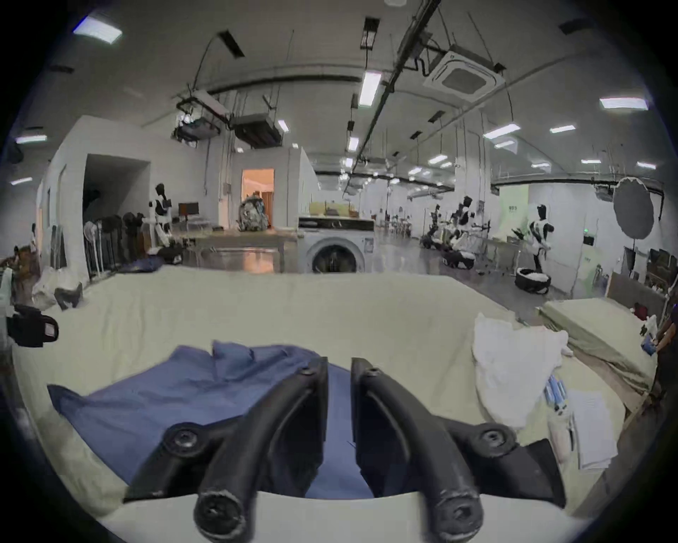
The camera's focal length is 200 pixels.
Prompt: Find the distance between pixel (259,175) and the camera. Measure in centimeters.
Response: 588.0cm

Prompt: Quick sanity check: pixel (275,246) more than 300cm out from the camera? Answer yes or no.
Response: no

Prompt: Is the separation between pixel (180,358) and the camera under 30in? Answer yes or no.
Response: yes

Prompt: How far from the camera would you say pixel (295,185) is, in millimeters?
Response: 5926mm

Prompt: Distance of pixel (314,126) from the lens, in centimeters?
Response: 697.2cm

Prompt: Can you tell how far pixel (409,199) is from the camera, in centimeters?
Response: 708.6cm

